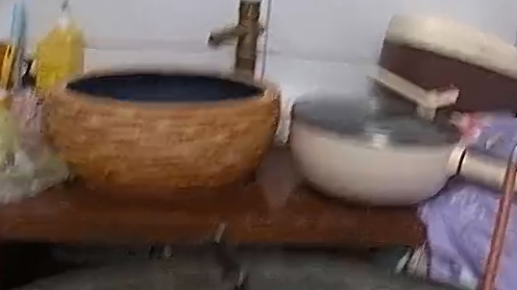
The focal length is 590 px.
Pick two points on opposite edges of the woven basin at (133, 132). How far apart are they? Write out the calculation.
Physical size ≈ 36.3 cm
Opposite edges: (45, 132), (274, 132)
Apparent size = 274 - 45 = 229 px
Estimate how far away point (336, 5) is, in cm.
121.2
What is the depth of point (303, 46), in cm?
123.1
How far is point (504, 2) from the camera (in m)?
1.276
